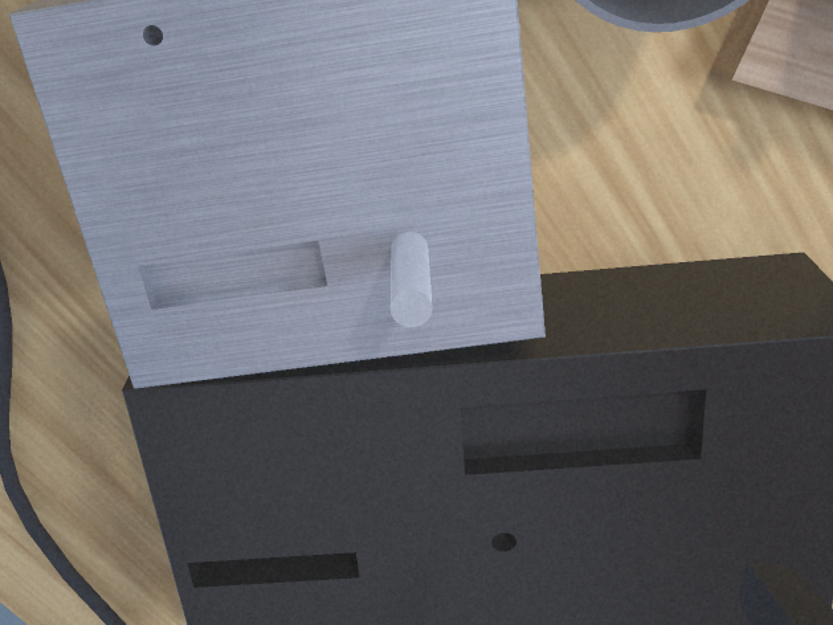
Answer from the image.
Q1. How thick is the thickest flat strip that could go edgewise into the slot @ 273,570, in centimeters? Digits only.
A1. 1

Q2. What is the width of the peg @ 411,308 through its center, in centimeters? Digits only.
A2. 1

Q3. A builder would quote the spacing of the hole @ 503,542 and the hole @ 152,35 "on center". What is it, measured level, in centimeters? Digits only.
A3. 18

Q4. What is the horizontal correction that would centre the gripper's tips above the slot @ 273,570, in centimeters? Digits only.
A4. 12

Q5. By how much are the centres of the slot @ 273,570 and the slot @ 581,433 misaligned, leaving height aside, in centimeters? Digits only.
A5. 11

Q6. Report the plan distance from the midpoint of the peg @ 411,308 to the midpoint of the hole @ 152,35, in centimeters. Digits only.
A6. 8

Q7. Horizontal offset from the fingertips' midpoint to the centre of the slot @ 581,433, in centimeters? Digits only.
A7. 9

